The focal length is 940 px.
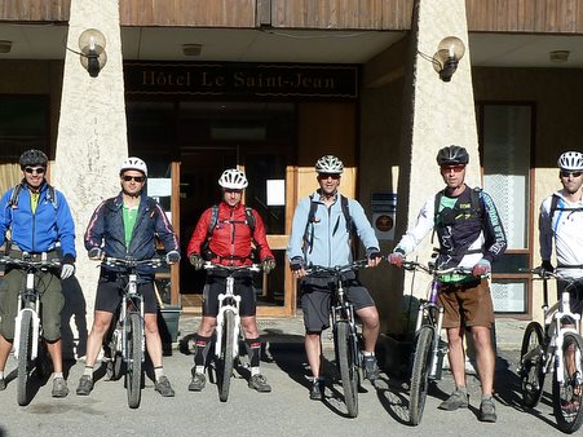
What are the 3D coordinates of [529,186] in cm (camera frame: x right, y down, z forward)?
(332, -44, 1334)

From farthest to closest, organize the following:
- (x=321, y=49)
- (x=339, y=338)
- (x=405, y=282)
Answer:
1. (x=321, y=49)
2. (x=405, y=282)
3. (x=339, y=338)

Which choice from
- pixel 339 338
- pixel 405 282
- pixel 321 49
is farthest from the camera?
pixel 321 49

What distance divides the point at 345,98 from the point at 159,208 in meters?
5.69

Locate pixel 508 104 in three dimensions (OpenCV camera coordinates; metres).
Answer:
(3.02, -1.59, 13.30)

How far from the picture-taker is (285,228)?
42.6 feet

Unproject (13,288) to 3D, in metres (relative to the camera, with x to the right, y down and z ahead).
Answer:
(-2.23, 0.56, 7.45)

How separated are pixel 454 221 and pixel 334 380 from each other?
2.23 metres

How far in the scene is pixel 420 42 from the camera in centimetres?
971

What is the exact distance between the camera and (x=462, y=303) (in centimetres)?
731

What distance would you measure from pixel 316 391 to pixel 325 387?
35cm

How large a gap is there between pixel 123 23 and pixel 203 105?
3.15 meters

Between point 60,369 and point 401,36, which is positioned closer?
point 60,369

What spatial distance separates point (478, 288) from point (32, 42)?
6352mm

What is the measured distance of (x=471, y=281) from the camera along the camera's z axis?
726 centimetres

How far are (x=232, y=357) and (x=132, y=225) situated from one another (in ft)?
4.44

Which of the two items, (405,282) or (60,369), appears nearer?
(60,369)

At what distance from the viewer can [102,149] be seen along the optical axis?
30.7 feet

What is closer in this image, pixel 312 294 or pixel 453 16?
pixel 312 294

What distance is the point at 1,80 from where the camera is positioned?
12353 millimetres

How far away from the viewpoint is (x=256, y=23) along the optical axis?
389 inches

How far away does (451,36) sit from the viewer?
971 cm

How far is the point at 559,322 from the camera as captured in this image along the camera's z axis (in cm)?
701
